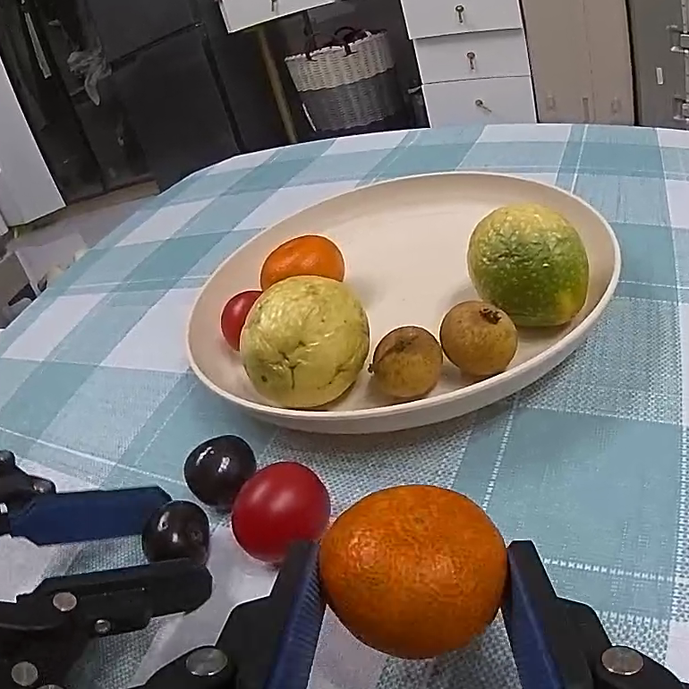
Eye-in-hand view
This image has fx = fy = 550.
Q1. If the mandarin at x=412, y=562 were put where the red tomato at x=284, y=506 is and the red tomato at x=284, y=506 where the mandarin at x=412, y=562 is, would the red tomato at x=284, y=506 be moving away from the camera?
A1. No

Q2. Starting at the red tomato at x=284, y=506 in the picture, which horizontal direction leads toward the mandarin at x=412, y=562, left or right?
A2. Right

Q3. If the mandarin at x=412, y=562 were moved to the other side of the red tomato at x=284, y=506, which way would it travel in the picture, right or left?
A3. Left

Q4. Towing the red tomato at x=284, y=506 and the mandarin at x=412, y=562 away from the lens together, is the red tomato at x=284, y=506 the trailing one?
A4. No

